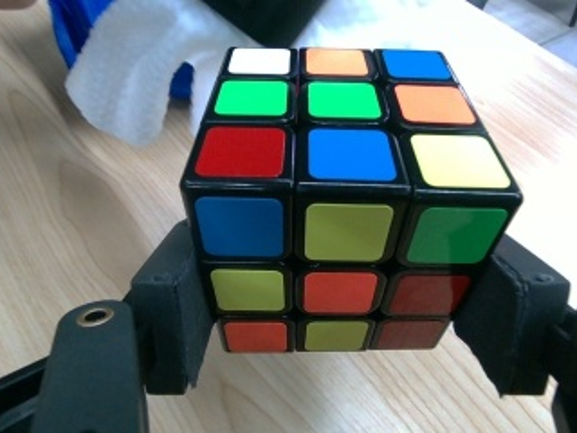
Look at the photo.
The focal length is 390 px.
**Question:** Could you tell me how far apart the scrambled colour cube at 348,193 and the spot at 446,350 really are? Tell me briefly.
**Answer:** approx 13.5cm

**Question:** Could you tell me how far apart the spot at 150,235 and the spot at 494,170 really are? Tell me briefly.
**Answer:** approx 14.3cm

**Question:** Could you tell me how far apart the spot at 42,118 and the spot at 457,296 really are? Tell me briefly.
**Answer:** approx 21.0cm

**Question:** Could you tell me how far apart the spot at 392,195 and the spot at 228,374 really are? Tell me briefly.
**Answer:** approx 10.8cm

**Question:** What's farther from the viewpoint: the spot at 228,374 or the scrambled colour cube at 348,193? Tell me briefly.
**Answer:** The spot at 228,374 is more distant.

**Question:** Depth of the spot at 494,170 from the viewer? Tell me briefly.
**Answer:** The camera is 6.6cm from the spot at 494,170.

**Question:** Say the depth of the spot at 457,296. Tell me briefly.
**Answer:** Approximately 8.3cm.

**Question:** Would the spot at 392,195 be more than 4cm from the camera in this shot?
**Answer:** yes

